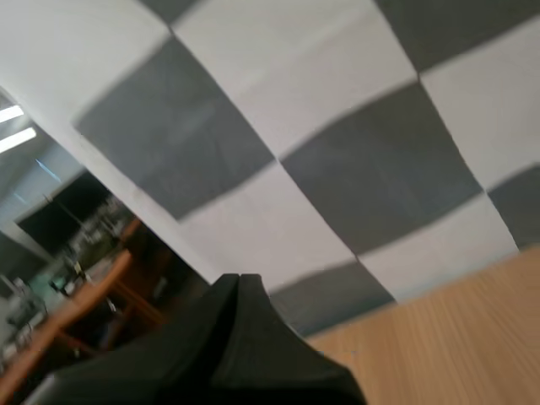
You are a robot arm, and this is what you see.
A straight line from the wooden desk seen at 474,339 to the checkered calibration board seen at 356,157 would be 22 cm long.
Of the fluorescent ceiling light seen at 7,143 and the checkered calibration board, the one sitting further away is the fluorescent ceiling light.
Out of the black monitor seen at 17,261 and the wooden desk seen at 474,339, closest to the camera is the wooden desk.
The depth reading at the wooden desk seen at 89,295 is 179 cm.
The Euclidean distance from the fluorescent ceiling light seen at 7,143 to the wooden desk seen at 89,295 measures 170 cm.
